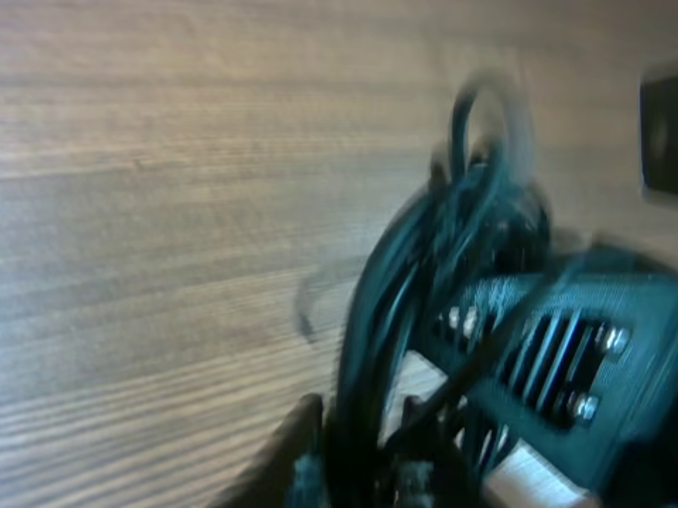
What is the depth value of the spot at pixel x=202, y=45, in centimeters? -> Roughly 31.7 centimeters.
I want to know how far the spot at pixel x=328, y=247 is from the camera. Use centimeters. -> Around 33.0 centimeters.
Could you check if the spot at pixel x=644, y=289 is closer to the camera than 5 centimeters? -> Nope.
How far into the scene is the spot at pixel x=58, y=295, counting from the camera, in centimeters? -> Its depth is about 26.1 centimeters.
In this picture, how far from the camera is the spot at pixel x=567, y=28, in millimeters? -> Around 482 millimeters.
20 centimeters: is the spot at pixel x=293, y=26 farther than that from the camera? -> Yep.
